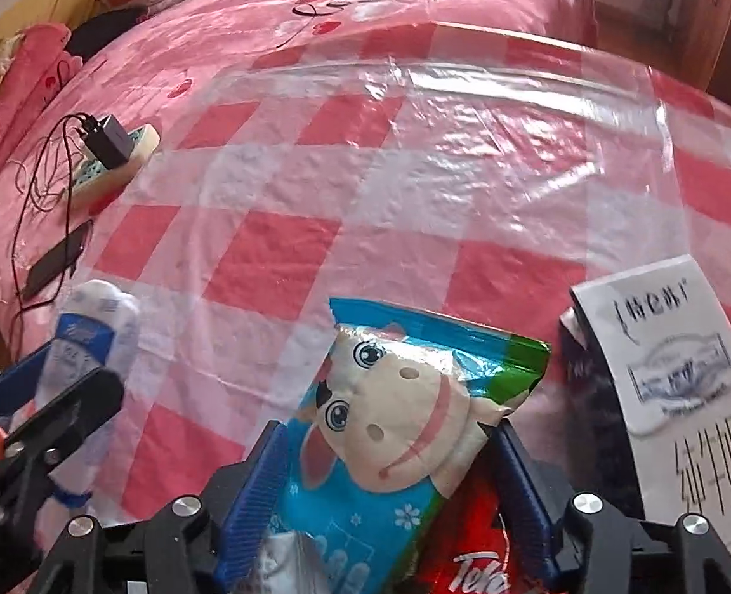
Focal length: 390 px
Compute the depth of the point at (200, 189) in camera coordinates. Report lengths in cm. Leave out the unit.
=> 22.9
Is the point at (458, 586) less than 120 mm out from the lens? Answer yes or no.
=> yes
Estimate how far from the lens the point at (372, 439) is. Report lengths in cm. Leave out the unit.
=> 10.2
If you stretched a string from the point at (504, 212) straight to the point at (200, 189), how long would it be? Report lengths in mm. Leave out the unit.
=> 181
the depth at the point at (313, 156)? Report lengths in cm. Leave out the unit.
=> 21.8
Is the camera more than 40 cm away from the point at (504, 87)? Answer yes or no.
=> no
